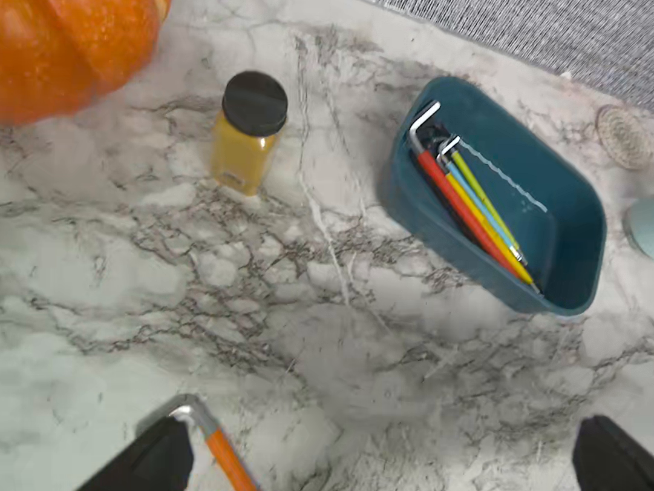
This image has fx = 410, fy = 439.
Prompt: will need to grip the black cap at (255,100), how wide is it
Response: roughly 4.1 cm

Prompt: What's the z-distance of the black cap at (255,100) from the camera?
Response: roughly 27.3 cm

